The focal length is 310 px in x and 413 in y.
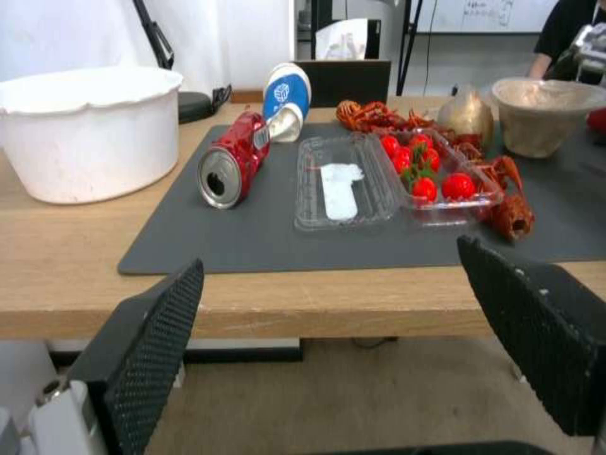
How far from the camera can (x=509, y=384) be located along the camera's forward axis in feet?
3.65

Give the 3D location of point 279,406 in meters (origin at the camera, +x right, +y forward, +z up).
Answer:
(-0.075, 1.055, -0.451)

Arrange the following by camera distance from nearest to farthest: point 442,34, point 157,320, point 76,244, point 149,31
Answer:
point 157,320, point 76,244, point 149,31, point 442,34

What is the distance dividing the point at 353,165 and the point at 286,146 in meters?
0.14

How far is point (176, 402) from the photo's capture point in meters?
1.06

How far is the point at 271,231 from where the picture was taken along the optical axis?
0.32 m

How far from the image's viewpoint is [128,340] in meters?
0.07

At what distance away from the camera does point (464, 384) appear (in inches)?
43.77

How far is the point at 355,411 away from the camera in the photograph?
1039mm

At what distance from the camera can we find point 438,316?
23.3 centimetres

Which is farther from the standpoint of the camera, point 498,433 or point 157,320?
point 498,433

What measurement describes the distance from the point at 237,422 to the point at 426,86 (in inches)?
106.08

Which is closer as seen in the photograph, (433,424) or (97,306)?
(97,306)

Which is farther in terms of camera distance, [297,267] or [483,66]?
[483,66]

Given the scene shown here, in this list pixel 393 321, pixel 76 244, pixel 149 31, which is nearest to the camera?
pixel 393 321

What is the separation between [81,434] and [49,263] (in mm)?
294

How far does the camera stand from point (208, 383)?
1122 millimetres

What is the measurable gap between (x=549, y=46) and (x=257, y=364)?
2013 millimetres

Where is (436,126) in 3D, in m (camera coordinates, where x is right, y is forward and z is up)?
(0.219, 0.498, 0.127)

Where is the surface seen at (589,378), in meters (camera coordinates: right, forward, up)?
(0.063, 0.066, -0.024)

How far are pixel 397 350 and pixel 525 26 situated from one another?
2.47 m

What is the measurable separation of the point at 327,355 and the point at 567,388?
1.19 meters

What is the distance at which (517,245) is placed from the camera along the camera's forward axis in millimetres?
298
